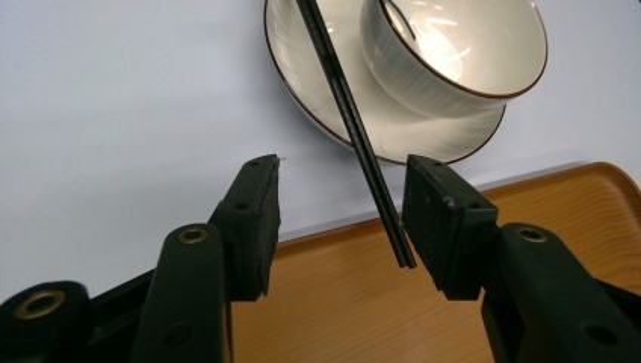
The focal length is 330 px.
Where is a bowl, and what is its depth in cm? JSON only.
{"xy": [455, 53], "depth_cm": 23.5}
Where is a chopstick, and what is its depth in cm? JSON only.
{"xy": [387, 210], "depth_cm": 16.7}
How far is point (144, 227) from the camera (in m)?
0.165
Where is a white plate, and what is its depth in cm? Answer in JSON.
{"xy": [404, 132], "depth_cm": 22.8}
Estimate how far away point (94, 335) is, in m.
0.063
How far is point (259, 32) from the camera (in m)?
0.222
